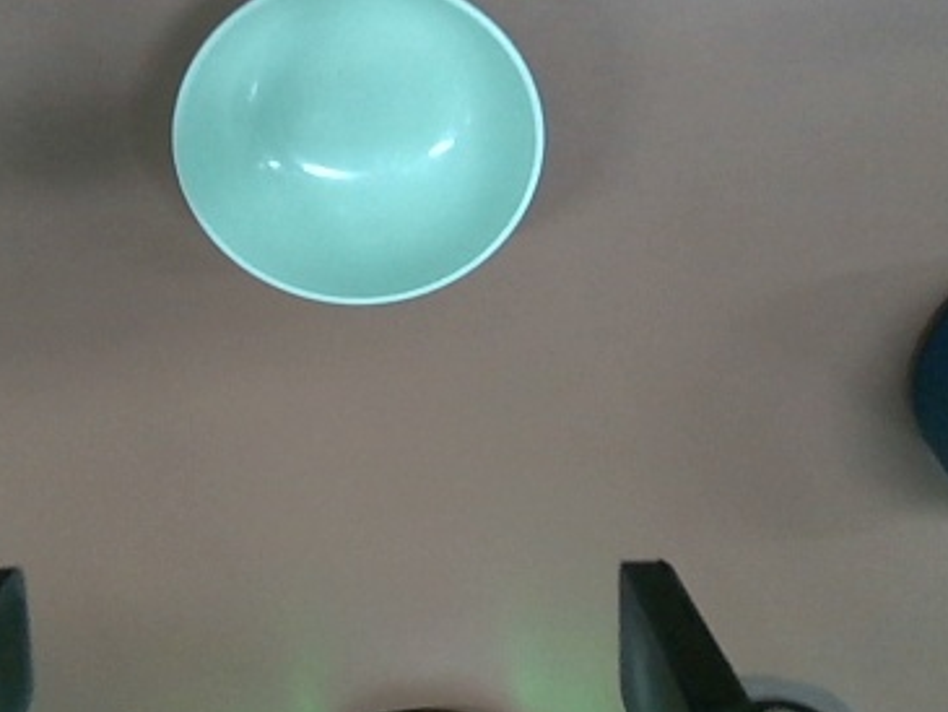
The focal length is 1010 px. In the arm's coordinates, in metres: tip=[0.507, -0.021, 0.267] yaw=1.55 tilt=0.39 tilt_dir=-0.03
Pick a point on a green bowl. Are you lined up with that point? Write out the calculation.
Green bowl: at (354, 115)
Going straight down, the gripper lands at: (358, 41)
Gap right in the image ≈ -0.002 m
Gap up in the image ≈ -0.032 m
Image right, in the arm's axes = (cos(yaw), sin(yaw)) = (cos(1.55), sin(1.55)) = (0.021, 1.000)
Image up, in the arm's axes = (-sin(yaw), cos(yaw)) = (-1.000, 0.021)
Move = gap right · image right + gap up · image up = -0.002 · (0.021, 1.000) + (-0.032) · (-1.000, 0.021) = (0.032, -0.003) m
Goal = tip + move = (0.507, -0.021) + (0.032, -0.003) = (0.539, -0.024) m
Length of the move = √(0.032² + (-0.003)²) = 0.032 m
Lined up (within 0.02 m)? 0.032 ≥ 0.02, so no
